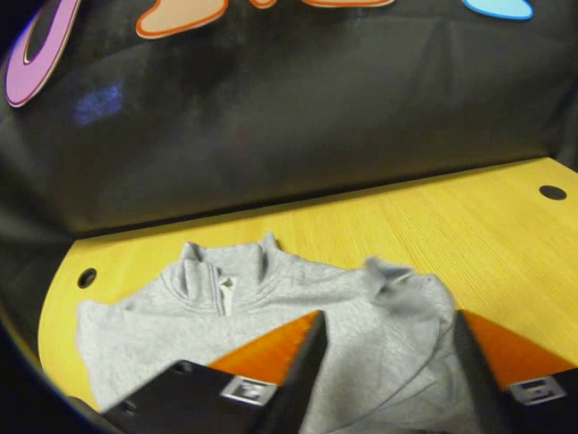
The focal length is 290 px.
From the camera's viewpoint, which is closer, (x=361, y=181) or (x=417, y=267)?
(x=417, y=267)

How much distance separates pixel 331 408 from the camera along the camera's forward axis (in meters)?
0.180

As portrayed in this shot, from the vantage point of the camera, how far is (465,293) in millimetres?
253

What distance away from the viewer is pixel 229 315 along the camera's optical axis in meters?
0.285

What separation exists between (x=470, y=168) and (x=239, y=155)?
1.381 feet

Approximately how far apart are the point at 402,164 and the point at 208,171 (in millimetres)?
317

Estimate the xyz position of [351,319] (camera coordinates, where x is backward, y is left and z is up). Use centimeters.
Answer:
(-25.6, -5.3, -11.3)

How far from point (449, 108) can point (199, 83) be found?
1.275 feet

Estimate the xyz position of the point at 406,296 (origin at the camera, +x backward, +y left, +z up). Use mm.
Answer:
(-255, -111, -92)

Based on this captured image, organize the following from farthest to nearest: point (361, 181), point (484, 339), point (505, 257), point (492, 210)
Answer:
point (361, 181) → point (492, 210) → point (505, 257) → point (484, 339)

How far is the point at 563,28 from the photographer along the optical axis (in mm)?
230

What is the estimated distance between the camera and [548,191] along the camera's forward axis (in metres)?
0.343

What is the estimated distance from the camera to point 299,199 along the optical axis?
48.1 cm

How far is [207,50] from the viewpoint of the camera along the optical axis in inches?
12.67

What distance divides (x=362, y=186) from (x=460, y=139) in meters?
0.200

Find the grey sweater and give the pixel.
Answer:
(286, 318)

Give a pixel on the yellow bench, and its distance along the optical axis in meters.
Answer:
(535, 265), 0.244 meters

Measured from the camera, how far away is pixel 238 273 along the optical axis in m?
0.349

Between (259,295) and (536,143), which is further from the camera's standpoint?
(536,143)
